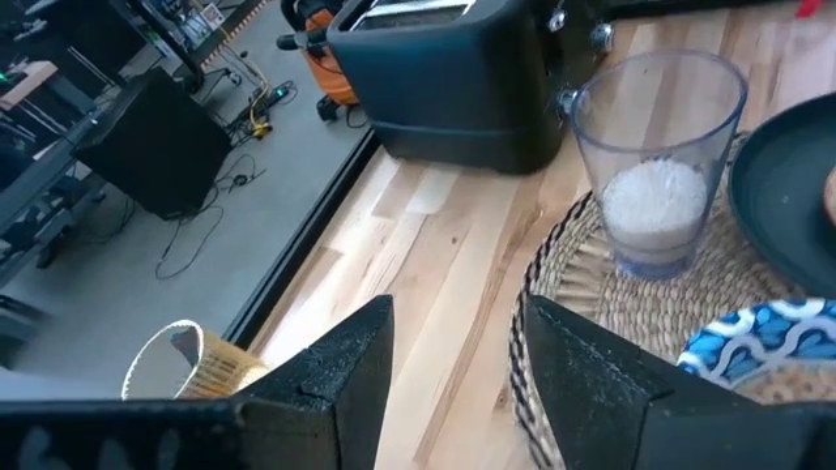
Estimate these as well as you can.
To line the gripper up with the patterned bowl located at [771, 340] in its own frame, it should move 7 inches to the right and 3 inches down.
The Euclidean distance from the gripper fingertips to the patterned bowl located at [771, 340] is 9 inches.
